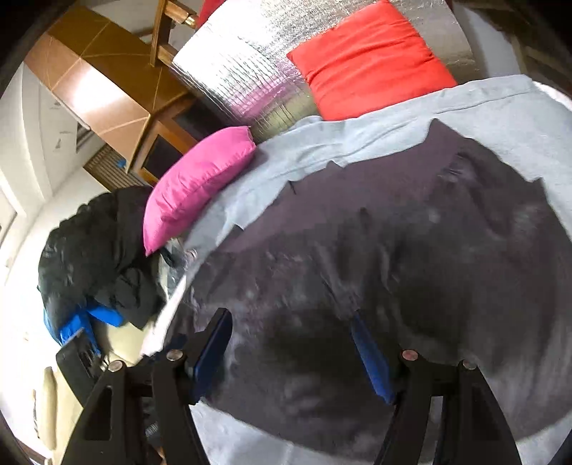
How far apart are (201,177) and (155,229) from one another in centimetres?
18.3

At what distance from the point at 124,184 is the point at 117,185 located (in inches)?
6.10

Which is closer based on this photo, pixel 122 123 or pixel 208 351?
pixel 208 351

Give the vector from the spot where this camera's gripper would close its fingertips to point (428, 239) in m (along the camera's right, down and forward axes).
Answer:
(0.110, -0.048, 0.023)

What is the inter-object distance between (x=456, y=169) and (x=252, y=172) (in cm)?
39.1

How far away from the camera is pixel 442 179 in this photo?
0.166m

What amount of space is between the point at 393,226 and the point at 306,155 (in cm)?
28.2

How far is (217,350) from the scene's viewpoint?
0.293 feet

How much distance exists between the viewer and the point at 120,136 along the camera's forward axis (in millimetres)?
664

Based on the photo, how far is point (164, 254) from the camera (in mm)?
610

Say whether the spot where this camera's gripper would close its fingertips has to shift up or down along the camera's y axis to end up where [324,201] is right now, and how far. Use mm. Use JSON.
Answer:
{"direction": "up", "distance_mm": 105}

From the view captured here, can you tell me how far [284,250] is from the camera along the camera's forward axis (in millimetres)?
222

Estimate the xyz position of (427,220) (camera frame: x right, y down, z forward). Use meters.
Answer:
(0.120, -0.028, 0.163)

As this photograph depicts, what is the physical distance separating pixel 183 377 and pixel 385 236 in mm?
176

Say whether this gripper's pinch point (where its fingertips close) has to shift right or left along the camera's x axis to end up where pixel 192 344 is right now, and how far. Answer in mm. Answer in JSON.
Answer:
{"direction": "left", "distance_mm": 42}

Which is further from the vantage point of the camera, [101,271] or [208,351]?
[101,271]

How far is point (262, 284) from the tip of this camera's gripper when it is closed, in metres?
0.090

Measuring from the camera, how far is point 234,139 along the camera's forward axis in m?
0.426

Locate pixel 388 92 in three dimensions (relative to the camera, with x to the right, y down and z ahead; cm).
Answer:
(22.7, -37.0, 36.9)

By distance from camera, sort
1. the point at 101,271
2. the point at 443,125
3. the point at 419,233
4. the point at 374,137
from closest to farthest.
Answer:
1. the point at 419,233
2. the point at 443,125
3. the point at 374,137
4. the point at 101,271

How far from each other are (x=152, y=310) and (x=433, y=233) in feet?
2.229

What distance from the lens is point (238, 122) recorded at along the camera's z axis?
786mm

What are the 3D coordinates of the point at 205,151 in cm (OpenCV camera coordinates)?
(-19.2, -23.2, 43.7)

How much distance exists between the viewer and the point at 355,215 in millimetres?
222

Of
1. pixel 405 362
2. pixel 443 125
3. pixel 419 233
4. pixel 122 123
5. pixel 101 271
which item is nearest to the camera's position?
pixel 405 362

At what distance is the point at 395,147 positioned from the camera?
273mm

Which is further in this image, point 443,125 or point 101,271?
point 101,271
